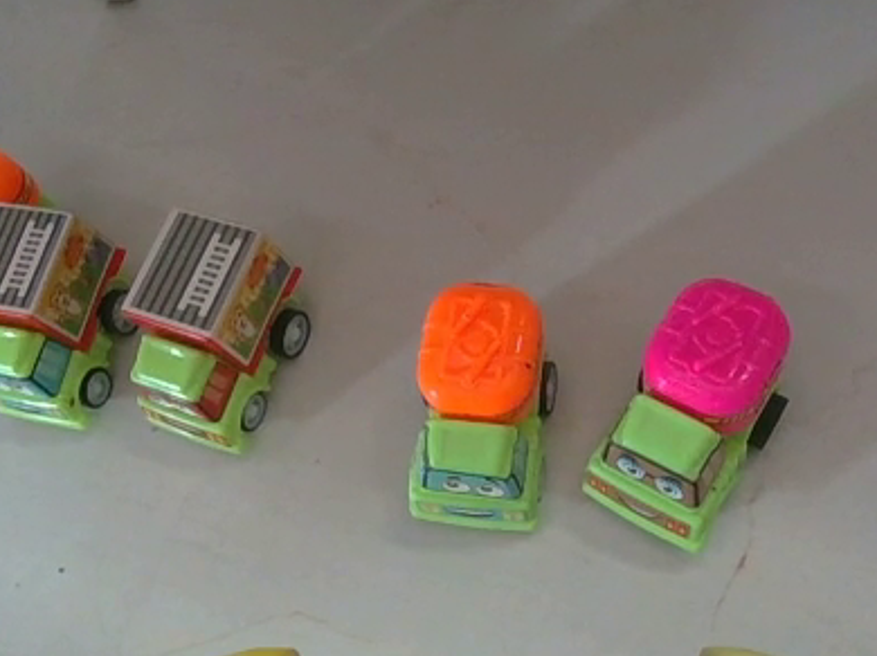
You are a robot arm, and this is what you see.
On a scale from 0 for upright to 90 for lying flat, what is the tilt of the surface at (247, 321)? 0 degrees
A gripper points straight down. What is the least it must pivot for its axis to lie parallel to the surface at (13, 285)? 90 degrees
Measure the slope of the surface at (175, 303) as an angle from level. 0 degrees
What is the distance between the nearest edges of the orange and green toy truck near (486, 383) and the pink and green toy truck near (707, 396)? 9 millimetres
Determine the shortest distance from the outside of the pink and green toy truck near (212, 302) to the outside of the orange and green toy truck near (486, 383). 44 millimetres
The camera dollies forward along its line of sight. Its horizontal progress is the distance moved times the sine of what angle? 28 degrees
